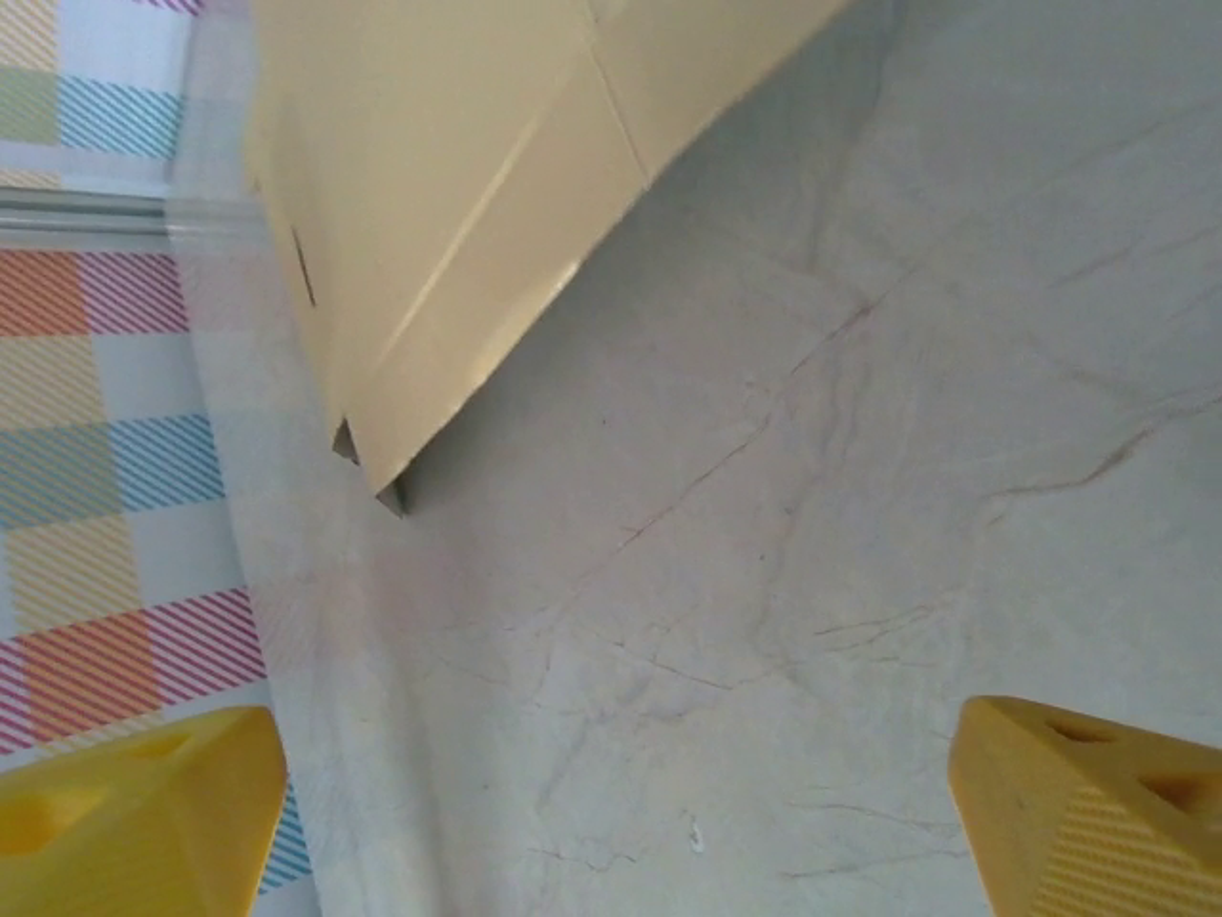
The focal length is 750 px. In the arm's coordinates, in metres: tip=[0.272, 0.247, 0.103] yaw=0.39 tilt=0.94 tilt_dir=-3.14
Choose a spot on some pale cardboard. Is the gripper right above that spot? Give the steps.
Pale cardboard: at (447, 151)
Going straight down, the gripper lands at: (969, 593)
Gap right in the image ~ -0.133 m
Gap up in the image ~ 0.105 m
Image right, in the arm's axes = (cos(yaw), sin(yaw)) = (cos(0.39), sin(0.39)) = (0.925, 0.380)
Image up, in the arm's axes = (-sin(yaw), cos(yaw)) = (-0.380, 0.925)
Move = gap right * image right + gap up * image up = -0.133 * (0.925, 0.380) + 0.105 * (-0.380, 0.925) = (-0.163, 0.047) m
Goal = tip + move = (0.272, 0.247) + (-0.163, 0.047) = (0.109, 0.294) m
Length of the move = sqrt((-0.163)**2 + 0.047**2) = 0.170 m
Lined up (within 0.02 m)? 0.170 >= 0.02, so no
